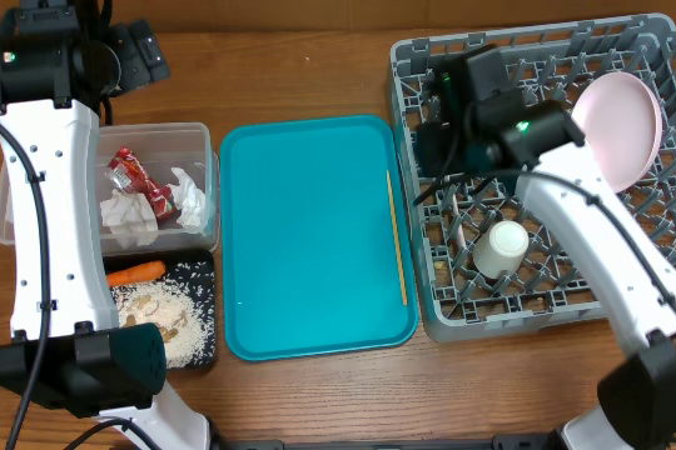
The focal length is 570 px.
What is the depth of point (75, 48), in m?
0.44
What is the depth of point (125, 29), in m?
0.60
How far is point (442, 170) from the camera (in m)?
0.70
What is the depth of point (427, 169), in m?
0.69
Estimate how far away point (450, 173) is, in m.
0.70
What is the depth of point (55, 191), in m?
0.42
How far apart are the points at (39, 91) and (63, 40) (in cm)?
4.3
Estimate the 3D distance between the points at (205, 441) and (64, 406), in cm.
23.1
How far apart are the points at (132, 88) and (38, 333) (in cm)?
30.7
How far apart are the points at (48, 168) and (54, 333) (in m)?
0.12
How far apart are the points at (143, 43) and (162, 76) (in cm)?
4.0
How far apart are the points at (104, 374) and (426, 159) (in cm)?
42.3
